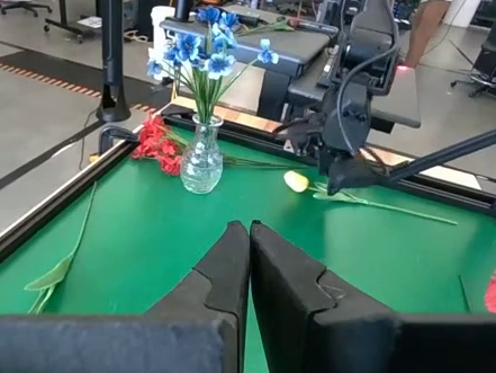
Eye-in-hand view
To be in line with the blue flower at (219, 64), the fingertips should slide 0.8 cm to the left.
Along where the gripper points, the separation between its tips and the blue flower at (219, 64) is 39.0 cm.
